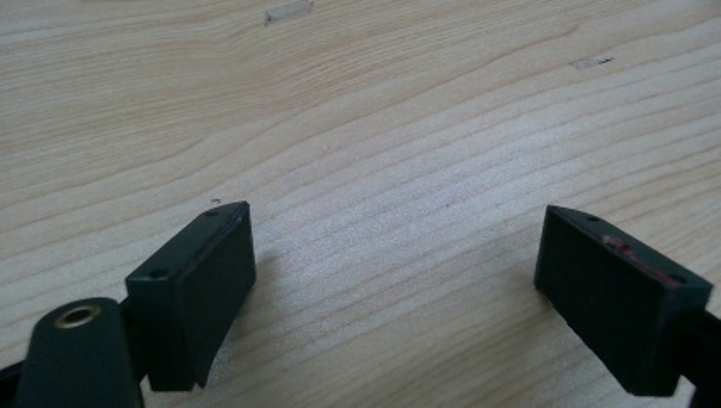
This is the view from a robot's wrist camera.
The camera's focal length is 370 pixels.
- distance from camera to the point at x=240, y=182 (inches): 4.8
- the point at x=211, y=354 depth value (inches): 2.8
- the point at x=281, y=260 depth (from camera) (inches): 4.3
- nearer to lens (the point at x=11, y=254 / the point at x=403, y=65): point at x=11, y=254
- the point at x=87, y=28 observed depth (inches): 6.1
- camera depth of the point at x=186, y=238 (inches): 2.8
